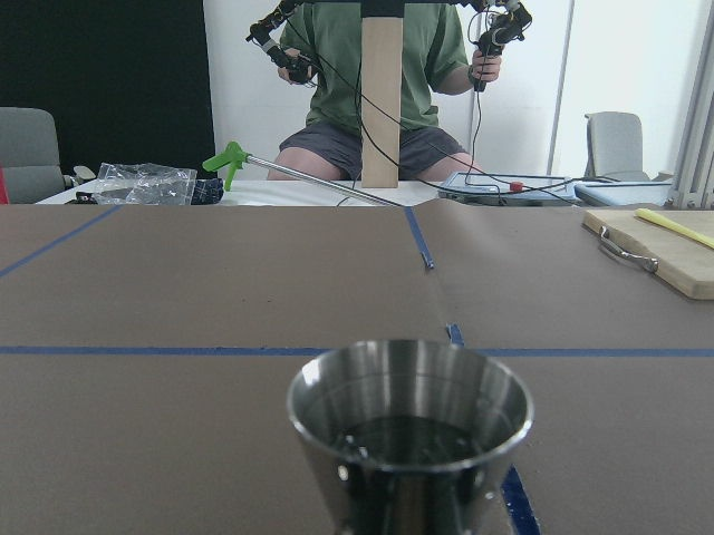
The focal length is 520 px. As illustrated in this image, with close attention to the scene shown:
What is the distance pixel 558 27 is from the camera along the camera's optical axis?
2.433 meters

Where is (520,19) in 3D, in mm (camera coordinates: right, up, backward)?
(385, 595, -1226)

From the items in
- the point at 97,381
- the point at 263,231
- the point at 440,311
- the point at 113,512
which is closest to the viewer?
the point at 113,512

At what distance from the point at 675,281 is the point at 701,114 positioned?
1.068 feet

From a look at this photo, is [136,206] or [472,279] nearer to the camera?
[472,279]

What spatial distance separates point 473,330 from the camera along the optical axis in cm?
38.5

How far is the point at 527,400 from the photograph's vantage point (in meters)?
0.202

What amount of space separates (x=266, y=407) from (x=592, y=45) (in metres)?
2.722

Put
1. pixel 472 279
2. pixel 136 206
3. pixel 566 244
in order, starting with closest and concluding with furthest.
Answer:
pixel 472 279
pixel 566 244
pixel 136 206

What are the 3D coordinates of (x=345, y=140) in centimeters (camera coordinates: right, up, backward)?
(-3.8, 40.3, -161.2)

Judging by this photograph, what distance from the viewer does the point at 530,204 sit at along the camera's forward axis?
3.690 ft

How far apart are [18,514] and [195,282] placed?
26.3 cm

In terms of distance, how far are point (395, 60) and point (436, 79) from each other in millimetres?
505

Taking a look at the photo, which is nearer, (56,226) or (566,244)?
(566,244)

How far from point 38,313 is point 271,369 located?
214 mm

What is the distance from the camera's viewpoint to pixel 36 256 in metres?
0.531

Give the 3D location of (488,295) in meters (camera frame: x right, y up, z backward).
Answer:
(0.112, -0.022, -0.444)

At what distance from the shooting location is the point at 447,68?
1.640 m

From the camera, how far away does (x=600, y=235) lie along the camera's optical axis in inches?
22.57

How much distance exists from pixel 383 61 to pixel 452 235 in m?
0.767

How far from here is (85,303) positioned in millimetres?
426

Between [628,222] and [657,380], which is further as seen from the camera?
[628,222]

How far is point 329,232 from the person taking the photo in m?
0.612
